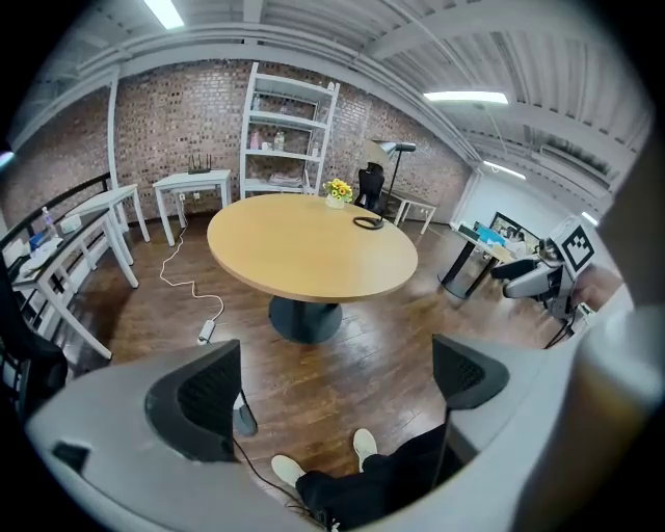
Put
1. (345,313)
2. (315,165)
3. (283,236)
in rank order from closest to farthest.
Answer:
(283,236) < (345,313) < (315,165)

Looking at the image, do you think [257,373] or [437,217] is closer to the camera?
[257,373]

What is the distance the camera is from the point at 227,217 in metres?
0.644

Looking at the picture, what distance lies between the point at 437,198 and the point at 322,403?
248.69 inches

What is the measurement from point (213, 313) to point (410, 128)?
497.3 cm

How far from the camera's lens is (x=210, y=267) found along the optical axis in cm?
142.2

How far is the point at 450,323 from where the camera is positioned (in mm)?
1528

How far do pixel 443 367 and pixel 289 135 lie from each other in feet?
10.380

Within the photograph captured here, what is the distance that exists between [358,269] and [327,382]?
2.761ft

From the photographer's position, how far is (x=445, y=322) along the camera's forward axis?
60.07 inches

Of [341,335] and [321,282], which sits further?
[341,335]

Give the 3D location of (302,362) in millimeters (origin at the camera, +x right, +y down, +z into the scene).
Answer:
(-239, 666, 965)

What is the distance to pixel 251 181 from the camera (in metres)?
2.111

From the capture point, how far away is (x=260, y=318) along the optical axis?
45.33 inches

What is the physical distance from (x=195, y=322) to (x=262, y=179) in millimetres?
2348

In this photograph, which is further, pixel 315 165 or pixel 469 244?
pixel 315 165

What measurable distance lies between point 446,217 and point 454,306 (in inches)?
219.65

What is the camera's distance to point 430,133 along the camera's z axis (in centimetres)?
313.6

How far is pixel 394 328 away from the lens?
4.437ft

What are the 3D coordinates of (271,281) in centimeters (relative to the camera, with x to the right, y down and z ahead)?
(-18.2, 4.3, 41.3)

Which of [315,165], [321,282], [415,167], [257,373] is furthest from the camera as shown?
[415,167]

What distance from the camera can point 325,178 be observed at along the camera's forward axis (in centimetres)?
288.1

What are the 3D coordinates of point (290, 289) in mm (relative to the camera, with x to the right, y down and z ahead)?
(-126, 64, 406)
